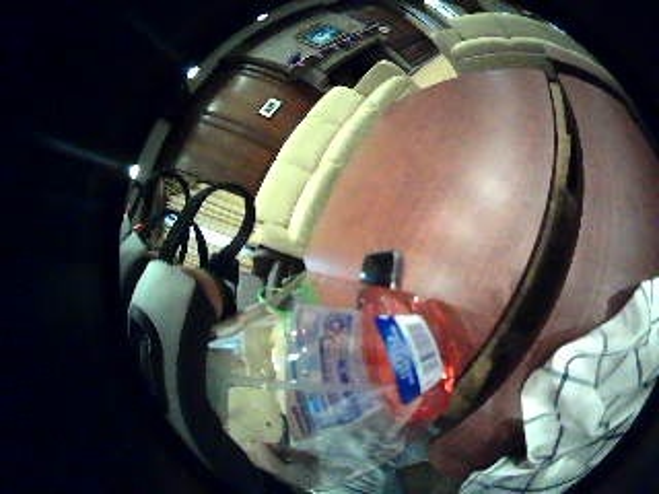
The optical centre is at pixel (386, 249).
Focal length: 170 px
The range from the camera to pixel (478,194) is 7.3 in.
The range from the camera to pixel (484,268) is 6.2 in.
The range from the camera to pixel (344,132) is 27.0 in.
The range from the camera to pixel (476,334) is 5.5 in.
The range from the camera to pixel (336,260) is 15.6 in.
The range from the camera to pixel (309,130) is 25.9 in.
